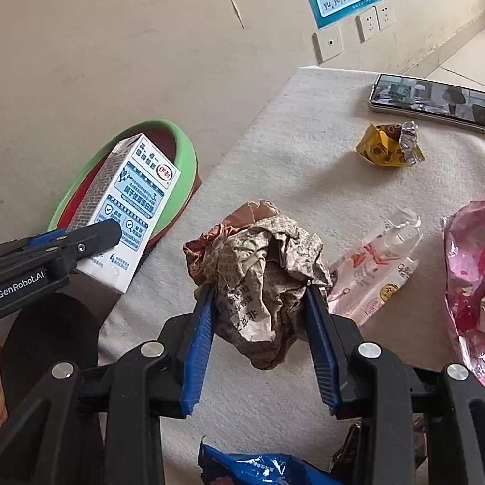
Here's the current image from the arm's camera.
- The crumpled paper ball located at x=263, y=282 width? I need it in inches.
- Approximately 2.0 inches.
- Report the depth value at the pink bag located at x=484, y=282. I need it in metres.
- Estimated at 0.149 metres.
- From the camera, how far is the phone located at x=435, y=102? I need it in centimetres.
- Roughly 28.3 centimetres.
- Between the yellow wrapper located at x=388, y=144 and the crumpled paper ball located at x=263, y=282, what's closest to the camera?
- The crumpled paper ball is closest.
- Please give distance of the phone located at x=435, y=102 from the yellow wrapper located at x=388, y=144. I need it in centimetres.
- Somewhere around 11.0 centimetres.
